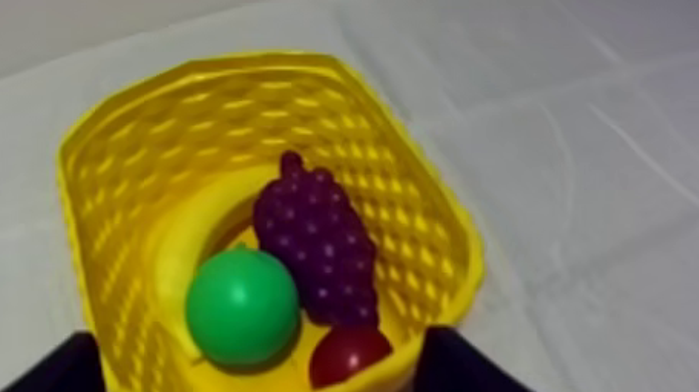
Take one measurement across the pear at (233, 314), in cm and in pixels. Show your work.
True size ≈ 6.3 cm
Edge pixels: (190, 334), (295, 287)
Size in pixels = √((295 - 190)² + (334 - 287)²) = 115 px
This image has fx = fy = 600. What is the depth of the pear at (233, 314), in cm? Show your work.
Depth = focal length × true size / size in pixels = 600 × 6.3 / 115 = 32.9 cm
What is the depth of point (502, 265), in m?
0.375
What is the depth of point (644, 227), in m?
0.383
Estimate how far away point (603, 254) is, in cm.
37.2
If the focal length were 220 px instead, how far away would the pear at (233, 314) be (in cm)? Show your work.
Depth = focal length × true size / size in pixels = 220 × 6.3 / 115 = 12.1 cm
